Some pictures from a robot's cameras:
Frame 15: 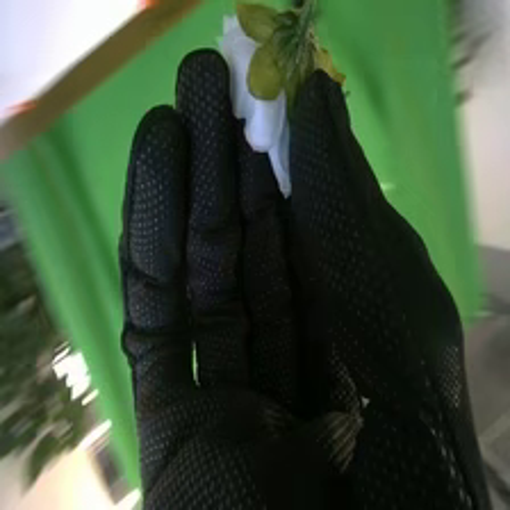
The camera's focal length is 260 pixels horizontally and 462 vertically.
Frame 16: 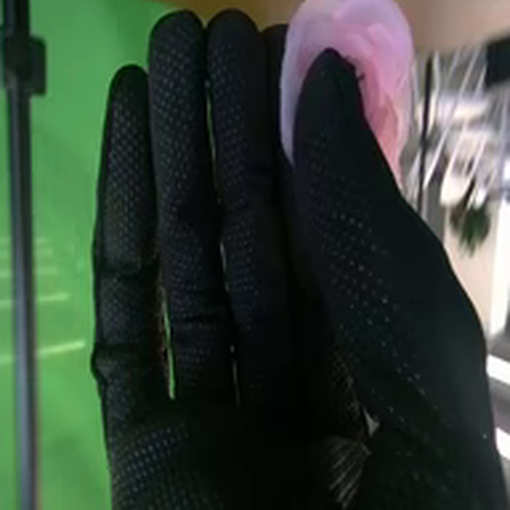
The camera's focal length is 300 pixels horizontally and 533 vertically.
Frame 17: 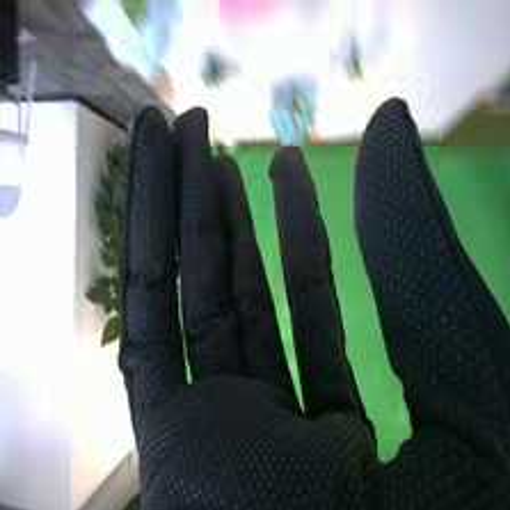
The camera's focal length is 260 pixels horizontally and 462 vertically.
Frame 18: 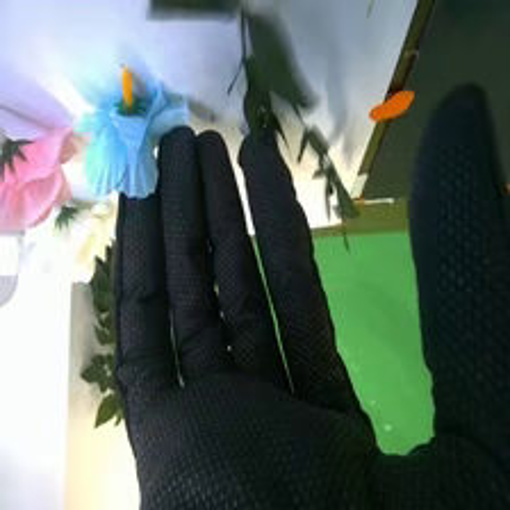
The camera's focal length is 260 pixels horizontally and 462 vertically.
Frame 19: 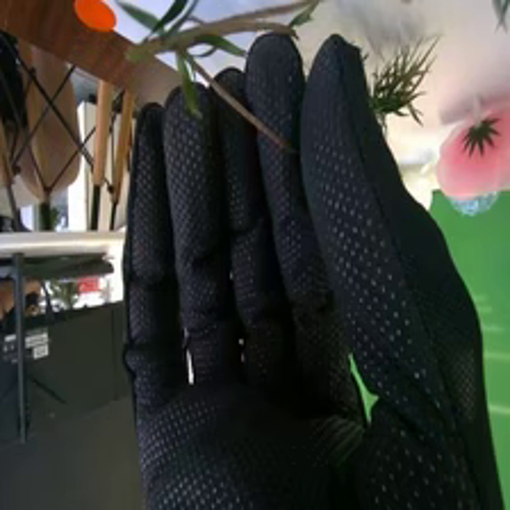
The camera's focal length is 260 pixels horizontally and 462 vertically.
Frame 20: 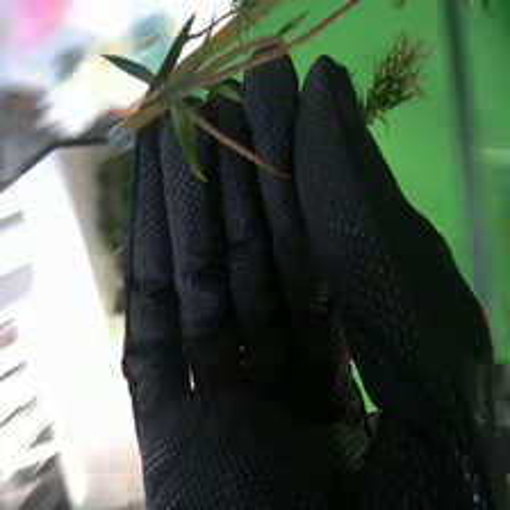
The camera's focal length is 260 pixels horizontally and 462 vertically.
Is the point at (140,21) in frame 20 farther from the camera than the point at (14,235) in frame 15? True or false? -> false
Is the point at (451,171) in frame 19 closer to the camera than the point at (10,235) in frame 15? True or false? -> true
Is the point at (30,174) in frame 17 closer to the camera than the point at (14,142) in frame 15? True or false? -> false
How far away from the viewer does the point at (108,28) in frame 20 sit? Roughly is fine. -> ~0.3 m
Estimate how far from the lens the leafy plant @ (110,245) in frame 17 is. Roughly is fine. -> ~2.7 m
